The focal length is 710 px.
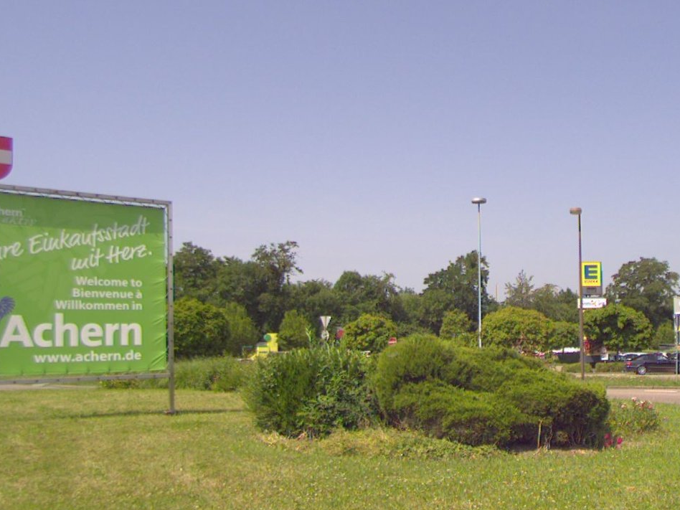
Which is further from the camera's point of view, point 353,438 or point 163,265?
point 163,265

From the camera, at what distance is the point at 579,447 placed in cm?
813

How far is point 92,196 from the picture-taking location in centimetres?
1166

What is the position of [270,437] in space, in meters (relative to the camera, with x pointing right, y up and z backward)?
(-0.88, -2.30, -9.37)

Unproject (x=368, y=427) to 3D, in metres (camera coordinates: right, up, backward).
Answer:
(0.35, -2.07, -8.74)

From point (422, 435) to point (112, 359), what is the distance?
5.44 m

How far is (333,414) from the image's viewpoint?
31.3 ft

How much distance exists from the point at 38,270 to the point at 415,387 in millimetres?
5920

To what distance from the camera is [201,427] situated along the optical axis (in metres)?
9.53

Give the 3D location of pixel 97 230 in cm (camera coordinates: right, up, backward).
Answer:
(-357, 32, -1165)

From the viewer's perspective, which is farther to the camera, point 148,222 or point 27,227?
point 148,222

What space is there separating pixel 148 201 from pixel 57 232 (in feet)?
4.50

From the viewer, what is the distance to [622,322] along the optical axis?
51.1m

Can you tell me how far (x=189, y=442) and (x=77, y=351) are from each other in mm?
3729

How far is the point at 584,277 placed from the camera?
5389 cm

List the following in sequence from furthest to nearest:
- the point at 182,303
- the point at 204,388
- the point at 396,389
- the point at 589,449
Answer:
the point at 182,303, the point at 204,388, the point at 396,389, the point at 589,449

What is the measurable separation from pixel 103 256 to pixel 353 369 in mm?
4241

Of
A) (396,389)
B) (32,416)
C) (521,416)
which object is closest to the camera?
(521,416)

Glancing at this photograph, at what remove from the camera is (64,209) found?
11.5 metres

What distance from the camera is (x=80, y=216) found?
1156 cm

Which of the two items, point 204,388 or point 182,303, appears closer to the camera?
point 204,388

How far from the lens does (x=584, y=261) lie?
54.0m

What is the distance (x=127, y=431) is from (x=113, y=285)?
312cm
